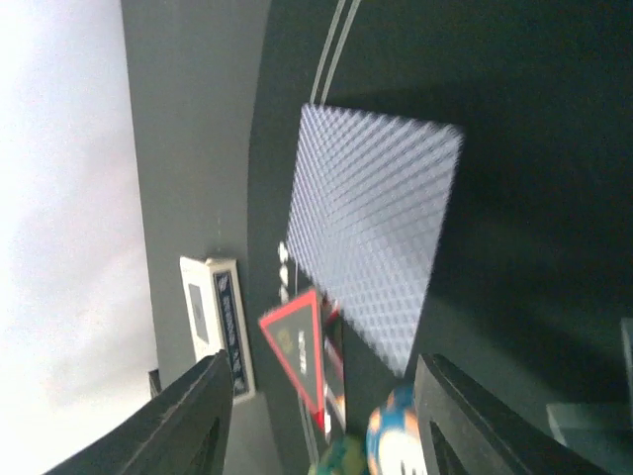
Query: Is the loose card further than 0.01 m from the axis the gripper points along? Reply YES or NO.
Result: YES
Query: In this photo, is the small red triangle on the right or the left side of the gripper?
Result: left
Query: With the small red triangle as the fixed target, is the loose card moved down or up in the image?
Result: down
